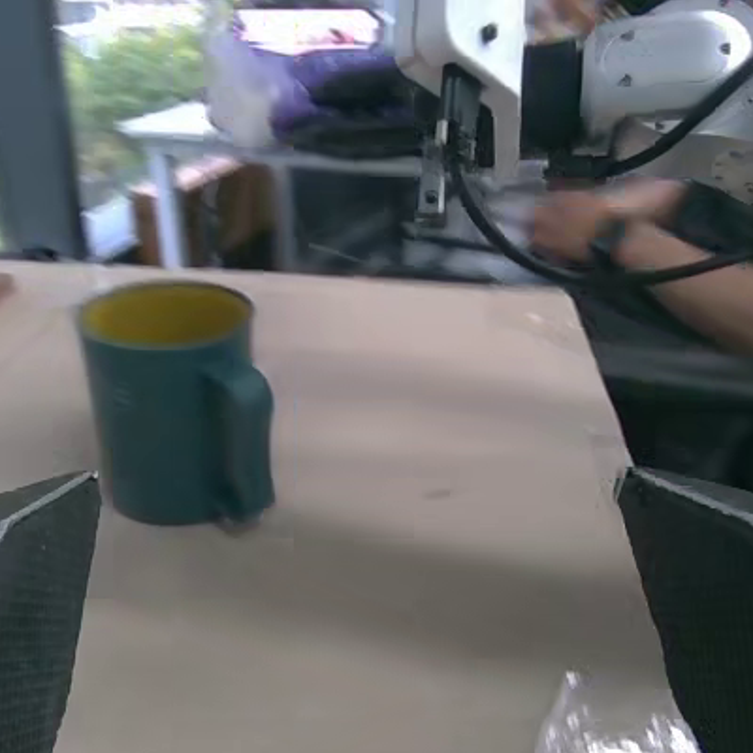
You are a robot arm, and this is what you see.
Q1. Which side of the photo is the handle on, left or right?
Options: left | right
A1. left

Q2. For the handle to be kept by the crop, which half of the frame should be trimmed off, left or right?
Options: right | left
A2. right

